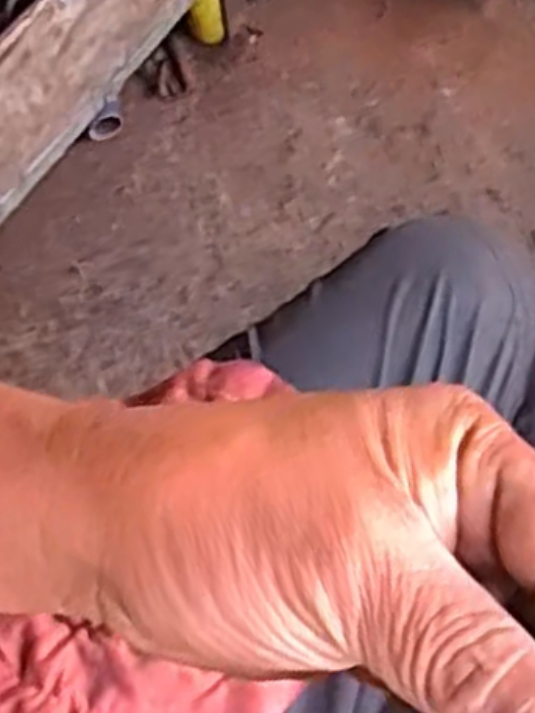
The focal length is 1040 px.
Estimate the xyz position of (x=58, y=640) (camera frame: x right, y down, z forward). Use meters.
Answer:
(-0.079, 0.108, 0.435)

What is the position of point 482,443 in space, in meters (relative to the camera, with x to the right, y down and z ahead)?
(0.047, 0.019, 0.225)

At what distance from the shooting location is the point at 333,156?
105.4cm

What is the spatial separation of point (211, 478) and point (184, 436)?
1.2 cm

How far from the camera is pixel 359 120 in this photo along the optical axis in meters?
1.07

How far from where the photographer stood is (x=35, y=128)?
2.769ft

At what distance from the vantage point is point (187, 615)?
0.22m

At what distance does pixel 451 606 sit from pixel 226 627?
0.04m

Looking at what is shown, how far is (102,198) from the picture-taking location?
1.06 meters

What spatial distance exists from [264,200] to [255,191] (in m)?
0.01

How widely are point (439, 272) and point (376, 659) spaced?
1.017 feet

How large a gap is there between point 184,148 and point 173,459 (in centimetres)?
88.7

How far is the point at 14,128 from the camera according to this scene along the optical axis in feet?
2.68

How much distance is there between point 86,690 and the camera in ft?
1.42

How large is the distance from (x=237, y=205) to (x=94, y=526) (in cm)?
84.0

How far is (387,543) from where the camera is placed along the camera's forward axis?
21.1 cm

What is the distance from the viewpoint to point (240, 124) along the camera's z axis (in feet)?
3.57

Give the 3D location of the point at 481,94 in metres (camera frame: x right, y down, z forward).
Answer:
(0.227, -0.279, 1.071)
